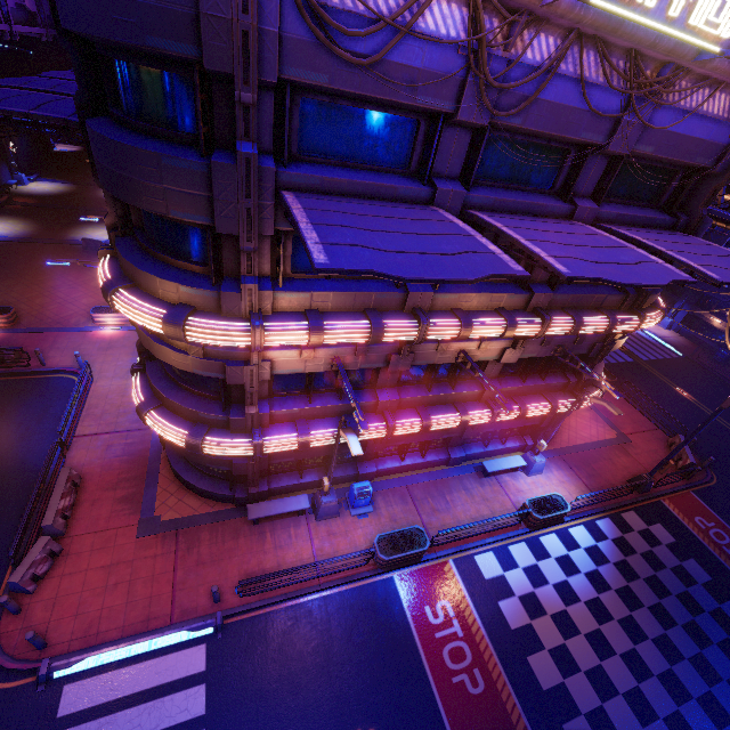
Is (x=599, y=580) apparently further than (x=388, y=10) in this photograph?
Yes

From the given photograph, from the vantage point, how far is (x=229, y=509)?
603 inches

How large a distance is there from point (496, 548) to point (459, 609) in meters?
3.42

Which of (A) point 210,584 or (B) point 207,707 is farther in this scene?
(A) point 210,584

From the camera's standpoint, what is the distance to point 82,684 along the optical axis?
10.7 m

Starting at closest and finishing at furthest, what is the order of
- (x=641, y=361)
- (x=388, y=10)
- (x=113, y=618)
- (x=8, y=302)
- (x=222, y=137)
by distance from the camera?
(x=388, y=10) < (x=222, y=137) < (x=113, y=618) < (x=8, y=302) < (x=641, y=361)

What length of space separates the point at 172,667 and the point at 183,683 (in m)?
0.58

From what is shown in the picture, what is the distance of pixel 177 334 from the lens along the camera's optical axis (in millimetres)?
9422

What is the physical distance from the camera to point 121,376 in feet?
65.9

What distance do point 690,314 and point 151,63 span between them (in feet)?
160

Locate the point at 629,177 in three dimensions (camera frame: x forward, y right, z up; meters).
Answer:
(12.13, 8.78, 6.24)

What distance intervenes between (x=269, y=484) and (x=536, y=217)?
14155 millimetres

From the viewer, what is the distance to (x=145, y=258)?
9.98 metres

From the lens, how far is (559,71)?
846 centimetres

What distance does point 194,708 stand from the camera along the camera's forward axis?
35.1 feet

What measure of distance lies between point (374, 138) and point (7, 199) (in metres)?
44.0

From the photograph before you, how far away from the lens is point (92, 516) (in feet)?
46.5

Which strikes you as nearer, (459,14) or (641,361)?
(459,14)

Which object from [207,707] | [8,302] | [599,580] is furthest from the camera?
[8,302]

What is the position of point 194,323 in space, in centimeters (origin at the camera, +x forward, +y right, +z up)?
(938, -438, 107)

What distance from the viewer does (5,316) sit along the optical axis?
69.5 ft

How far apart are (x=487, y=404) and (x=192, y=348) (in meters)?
12.0

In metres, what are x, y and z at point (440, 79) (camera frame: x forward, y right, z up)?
(7.65, 1.59, 5.99)
